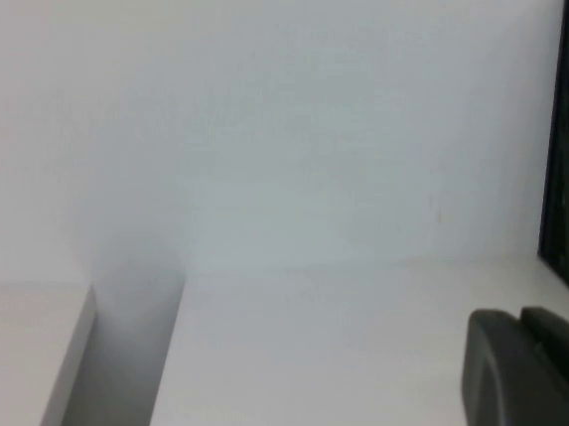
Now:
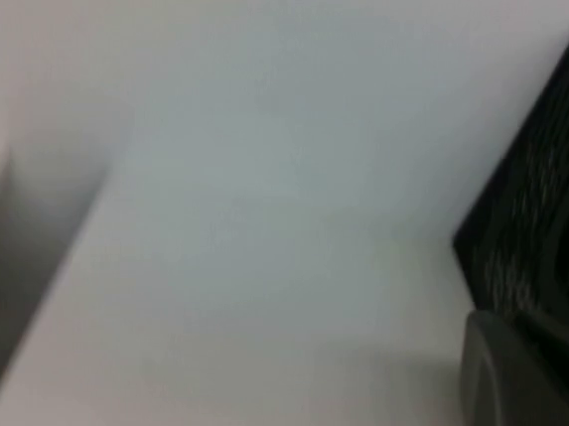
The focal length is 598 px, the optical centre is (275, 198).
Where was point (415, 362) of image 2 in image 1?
hidden
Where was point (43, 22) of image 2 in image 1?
[82, 102]
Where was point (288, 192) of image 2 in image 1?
[346, 199]
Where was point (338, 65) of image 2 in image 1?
[354, 58]
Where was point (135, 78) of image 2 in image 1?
[174, 130]
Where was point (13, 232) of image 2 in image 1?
[101, 318]
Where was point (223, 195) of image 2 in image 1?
[286, 221]
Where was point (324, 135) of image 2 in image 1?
[362, 131]
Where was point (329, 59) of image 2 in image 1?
[344, 55]
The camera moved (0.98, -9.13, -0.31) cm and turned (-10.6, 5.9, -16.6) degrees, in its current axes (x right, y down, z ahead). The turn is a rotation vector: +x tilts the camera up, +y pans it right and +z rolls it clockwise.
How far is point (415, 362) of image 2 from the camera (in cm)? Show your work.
In image 1: hidden, so can't triangulate
Depth by eye: about 53.4 cm
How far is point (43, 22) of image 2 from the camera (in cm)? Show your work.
In image 1: (82, 102)
Lens distortion: small
Without the rotation = (82, 102) rotated by (10.6, -5.9, 16.6) degrees = (55, -88)
Disparity in y = -88 - 22 = -110 px
Pixels from centre = -88 - 198 = -286 px
Depth = (focal length * move down - pixels from centre * move ahead) / disparity = (598 * (-9.13) - (-286) * (-0.31)) / (-110) = (-5459.74 - 88.66) / (-110) = -5548.4 / (-110) = 50.4 cm
